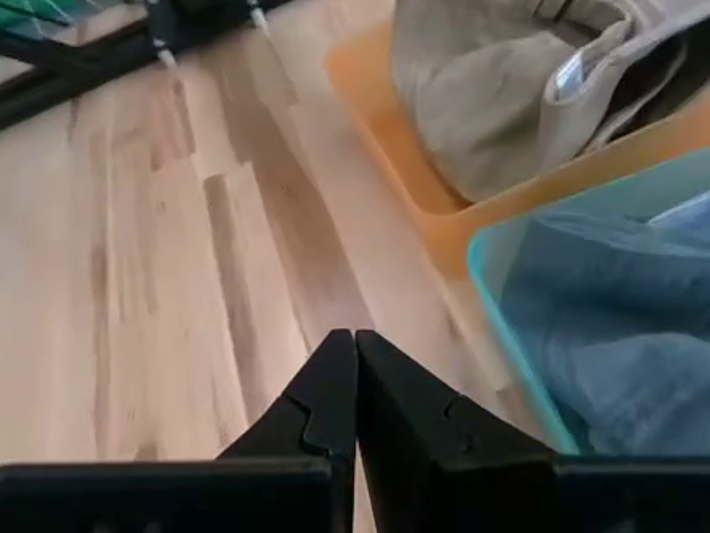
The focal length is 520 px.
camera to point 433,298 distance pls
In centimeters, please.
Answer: 31.1 centimeters
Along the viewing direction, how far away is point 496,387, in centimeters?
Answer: 27.5 centimeters
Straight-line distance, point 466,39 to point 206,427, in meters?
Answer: 0.301 meters
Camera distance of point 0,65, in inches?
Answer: 24.3 inches
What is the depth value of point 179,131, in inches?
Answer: 19.1 inches
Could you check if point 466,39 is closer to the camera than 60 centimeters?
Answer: Yep
